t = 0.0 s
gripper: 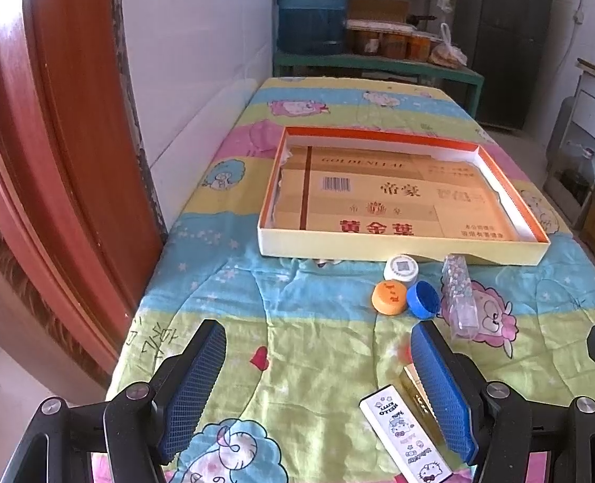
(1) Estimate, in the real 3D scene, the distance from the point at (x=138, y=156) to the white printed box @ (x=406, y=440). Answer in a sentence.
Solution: Going straight from the point at (x=138, y=156) to the white printed box @ (x=406, y=440) covers 29.7 cm.
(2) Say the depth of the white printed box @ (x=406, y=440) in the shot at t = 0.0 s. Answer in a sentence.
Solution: The camera is separated from the white printed box @ (x=406, y=440) in the shot at t = 0.0 s by 16.7 cm.
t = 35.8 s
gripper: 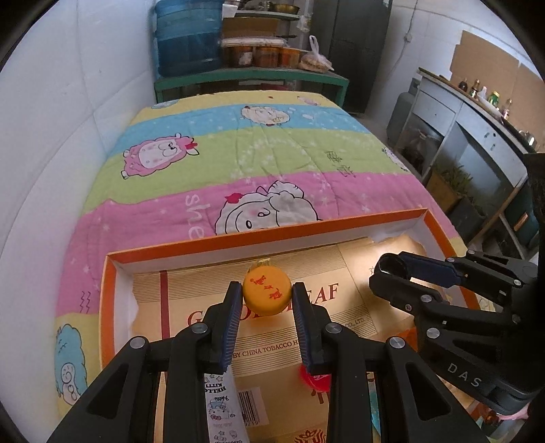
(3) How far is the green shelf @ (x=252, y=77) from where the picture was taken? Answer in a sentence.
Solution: The green shelf @ (x=252, y=77) has a depth from the camera of 63.7 cm.
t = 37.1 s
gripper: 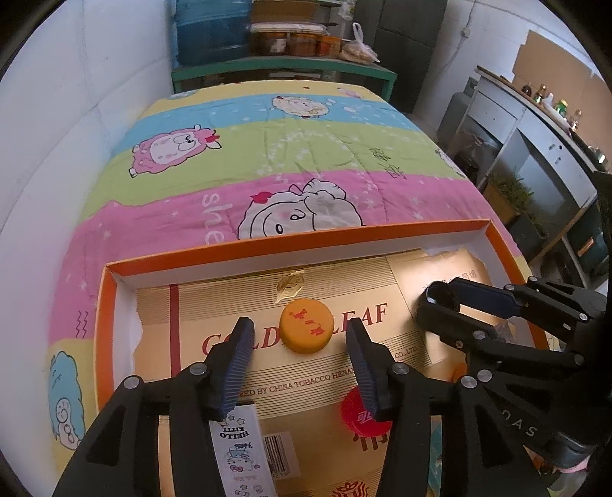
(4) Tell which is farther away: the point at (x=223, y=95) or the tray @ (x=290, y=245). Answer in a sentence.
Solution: Of the pair the point at (x=223, y=95) and the tray @ (x=290, y=245), the one farther out is the point at (x=223, y=95).
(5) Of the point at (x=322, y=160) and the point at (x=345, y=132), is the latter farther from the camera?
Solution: Yes
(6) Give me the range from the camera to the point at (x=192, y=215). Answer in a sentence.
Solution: In this image, the depth of the point at (x=192, y=215) is roughly 17.1 cm.
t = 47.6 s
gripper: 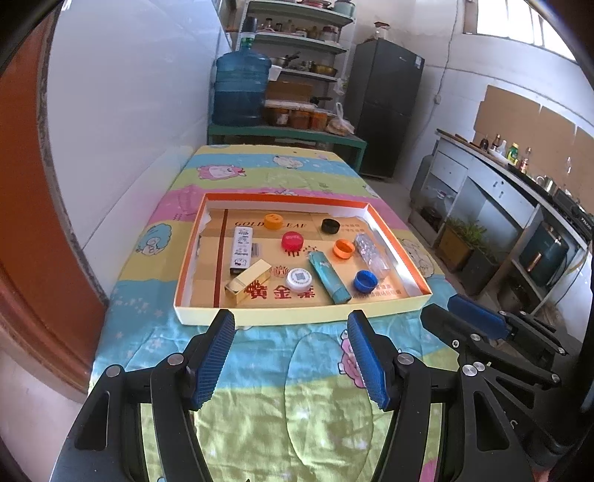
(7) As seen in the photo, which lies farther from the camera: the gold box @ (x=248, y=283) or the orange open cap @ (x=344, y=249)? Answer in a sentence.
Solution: Checking the gold box @ (x=248, y=283) against the orange open cap @ (x=344, y=249), the farther from the camera turns out to be the orange open cap.
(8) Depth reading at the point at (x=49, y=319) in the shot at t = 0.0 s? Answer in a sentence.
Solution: The range from the camera to the point at (x=49, y=319) in the shot at t = 0.0 s is 33.5 cm.
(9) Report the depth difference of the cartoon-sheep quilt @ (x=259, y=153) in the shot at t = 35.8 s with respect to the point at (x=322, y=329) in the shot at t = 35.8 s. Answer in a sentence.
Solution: The depth of the cartoon-sheep quilt @ (x=259, y=153) in the shot at t = 35.8 s minus the depth of the point at (x=322, y=329) in the shot at t = 35.8 s comes out to 17.7 cm.
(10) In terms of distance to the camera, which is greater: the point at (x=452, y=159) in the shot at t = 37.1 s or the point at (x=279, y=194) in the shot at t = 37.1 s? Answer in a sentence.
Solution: Of the pair the point at (x=452, y=159) in the shot at t = 37.1 s and the point at (x=279, y=194) in the shot at t = 37.1 s, the one farther out is the point at (x=452, y=159) in the shot at t = 37.1 s.
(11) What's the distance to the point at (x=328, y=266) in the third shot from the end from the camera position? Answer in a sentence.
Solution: The camera sees the point at (x=328, y=266) in the third shot from the end at a depth of 16.5 cm.
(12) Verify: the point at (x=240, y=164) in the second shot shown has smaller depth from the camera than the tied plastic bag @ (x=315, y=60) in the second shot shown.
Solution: Yes
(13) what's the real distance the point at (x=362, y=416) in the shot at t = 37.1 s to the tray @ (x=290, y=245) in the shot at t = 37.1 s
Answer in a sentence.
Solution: As the crow flies, the point at (x=362, y=416) in the shot at t = 37.1 s to the tray @ (x=290, y=245) in the shot at t = 37.1 s is 9.8 cm.
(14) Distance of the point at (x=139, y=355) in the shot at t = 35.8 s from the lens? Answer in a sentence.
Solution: From where the picture was taken, the point at (x=139, y=355) in the shot at t = 35.8 s is about 5.7 cm away.
